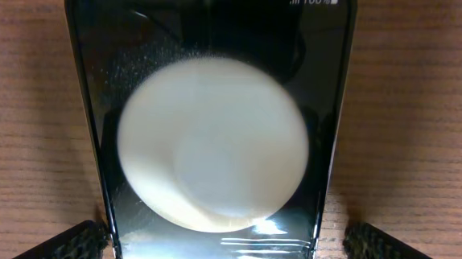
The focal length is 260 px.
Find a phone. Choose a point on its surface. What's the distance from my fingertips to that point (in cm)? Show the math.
Where the fingertips would meet: pixel (223, 237), depth ≈ 9.5 cm
Phone: pixel (286, 35), depth ≈ 6.4 cm
Forward = object depth − fingertip depth = 6.4 − 9.5 = -3.1 cm
Right of the fingertips ≈ 1.6 cm
Down from the fingertips ≈ -6.1 cm
Total distance = √(forward² + right² + down²) = √((-3.1)² + 1.6² + (-6.1)²) = 7.0 cm
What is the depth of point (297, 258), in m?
0.093
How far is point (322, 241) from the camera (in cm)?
9.6
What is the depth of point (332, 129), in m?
0.076
